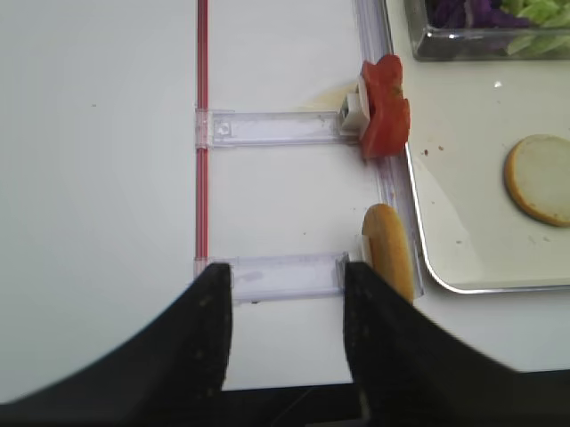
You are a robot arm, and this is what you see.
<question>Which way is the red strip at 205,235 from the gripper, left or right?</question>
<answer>left</answer>
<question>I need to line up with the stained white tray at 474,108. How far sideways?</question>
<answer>18.6 cm right</answer>
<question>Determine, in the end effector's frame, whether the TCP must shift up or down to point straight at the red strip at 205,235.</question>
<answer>down</answer>
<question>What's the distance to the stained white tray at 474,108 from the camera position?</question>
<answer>42.9 cm</answer>
